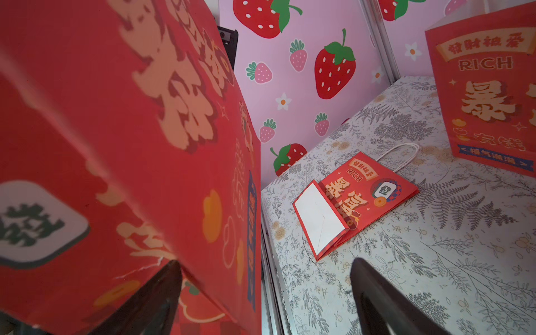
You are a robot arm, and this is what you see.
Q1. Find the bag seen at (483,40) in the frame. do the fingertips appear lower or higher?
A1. lower

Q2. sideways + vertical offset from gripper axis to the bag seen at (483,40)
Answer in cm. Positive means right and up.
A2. (+28.7, +11.4)

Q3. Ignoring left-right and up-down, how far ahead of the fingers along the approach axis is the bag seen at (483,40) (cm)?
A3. 23.1

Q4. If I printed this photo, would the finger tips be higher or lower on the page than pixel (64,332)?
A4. higher

